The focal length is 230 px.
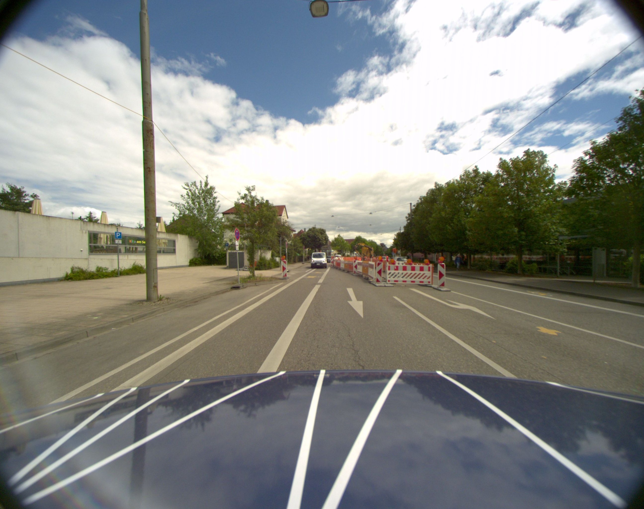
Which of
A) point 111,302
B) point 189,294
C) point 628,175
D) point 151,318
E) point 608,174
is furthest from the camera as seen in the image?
point 608,174

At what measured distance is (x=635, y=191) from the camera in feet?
32.0

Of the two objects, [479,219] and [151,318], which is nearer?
[151,318]

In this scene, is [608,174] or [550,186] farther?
[550,186]

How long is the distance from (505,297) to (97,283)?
19504 mm

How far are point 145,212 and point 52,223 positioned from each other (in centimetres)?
1054

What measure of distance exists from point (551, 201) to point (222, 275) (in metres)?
23.6

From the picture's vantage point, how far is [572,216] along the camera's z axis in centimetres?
1145

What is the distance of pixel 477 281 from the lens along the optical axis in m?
15.0

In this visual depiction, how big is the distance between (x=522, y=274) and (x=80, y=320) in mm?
23674

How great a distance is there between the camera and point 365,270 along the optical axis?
50.4ft

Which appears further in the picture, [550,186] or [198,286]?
[550,186]

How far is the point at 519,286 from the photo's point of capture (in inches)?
470

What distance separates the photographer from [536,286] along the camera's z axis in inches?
467

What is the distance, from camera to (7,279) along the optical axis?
934 centimetres

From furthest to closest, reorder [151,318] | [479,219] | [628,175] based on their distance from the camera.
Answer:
[479,219], [628,175], [151,318]

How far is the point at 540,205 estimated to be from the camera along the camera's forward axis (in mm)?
15038

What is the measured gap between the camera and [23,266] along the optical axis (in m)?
9.85

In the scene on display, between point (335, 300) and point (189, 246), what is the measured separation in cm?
2220

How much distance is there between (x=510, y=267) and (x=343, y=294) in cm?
1822

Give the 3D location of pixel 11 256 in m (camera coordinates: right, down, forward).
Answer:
(-14.63, -0.02, 10.59)

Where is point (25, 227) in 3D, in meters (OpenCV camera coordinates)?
(-14.65, -1.44, 11.14)

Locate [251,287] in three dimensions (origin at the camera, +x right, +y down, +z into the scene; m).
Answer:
(-3.78, 1.63, 11.96)
